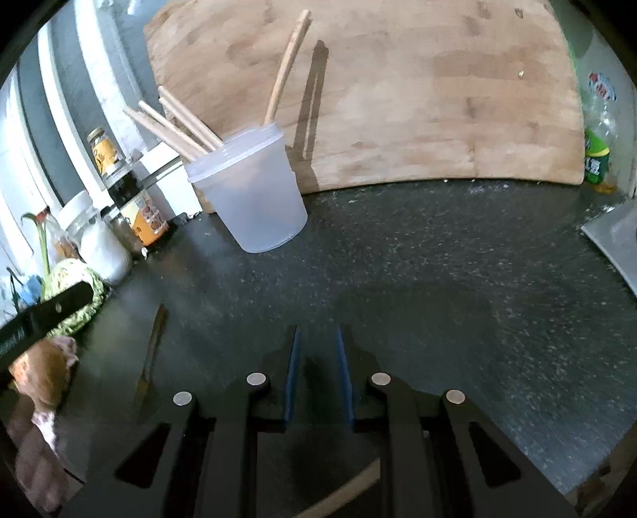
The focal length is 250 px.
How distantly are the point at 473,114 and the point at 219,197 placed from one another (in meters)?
0.245

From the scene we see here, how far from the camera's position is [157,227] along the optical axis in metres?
0.347

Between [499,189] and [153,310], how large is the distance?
1.274 feet

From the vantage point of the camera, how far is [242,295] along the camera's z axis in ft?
0.650

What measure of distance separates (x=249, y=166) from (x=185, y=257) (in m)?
0.184

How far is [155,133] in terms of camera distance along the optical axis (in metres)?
0.182

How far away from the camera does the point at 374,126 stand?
0.211 m

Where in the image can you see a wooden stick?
(346,494)

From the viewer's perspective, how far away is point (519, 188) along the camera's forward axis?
174 millimetres

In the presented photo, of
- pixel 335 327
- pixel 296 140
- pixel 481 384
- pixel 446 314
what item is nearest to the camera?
pixel 481 384

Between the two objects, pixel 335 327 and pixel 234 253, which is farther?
pixel 234 253

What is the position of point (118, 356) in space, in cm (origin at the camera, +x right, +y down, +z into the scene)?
(-22.6, 10.0, 19.7)

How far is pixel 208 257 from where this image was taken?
0.268 meters

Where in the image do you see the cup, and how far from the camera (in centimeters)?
(255, 199), 19.5 centimeters

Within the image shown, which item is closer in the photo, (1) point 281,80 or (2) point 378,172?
(1) point 281,80

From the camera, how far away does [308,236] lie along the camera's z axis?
22.6 centimetres

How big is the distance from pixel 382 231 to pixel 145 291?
0.304m

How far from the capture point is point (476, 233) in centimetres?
15.8

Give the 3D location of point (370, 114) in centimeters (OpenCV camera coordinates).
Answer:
(5.1, -15.2, 20.4)
